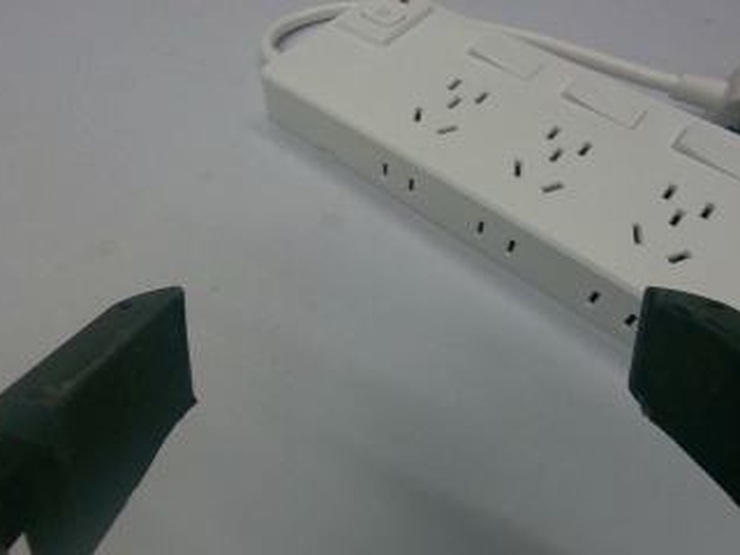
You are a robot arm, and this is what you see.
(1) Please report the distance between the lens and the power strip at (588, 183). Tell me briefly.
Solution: It's roughly 0.171 meters from the lens.
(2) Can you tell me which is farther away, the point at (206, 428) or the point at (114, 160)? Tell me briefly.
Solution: Looks like the point at (114, 160).
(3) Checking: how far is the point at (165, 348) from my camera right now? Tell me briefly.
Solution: That's 0.082 meters.
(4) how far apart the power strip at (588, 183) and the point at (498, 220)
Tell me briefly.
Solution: That's roughly 0.034 meters.
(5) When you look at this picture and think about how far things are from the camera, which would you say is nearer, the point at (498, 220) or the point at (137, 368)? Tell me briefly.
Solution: The point at (137, 368) is closer.
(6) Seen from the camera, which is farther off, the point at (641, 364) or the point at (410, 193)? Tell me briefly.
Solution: My answer is the point at (410, 193).
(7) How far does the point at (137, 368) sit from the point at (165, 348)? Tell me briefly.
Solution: That's roughly 0.008 meters.
